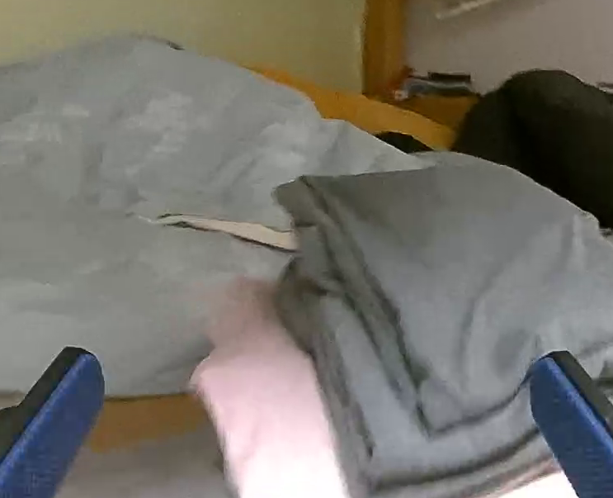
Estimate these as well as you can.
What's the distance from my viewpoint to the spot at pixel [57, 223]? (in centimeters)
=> 41.6
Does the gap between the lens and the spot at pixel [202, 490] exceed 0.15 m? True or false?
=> true
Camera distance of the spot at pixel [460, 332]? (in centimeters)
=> 16.3
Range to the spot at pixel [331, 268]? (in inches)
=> 7.8
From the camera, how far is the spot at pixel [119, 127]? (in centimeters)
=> 58.7
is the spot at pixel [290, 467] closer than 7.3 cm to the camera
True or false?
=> false
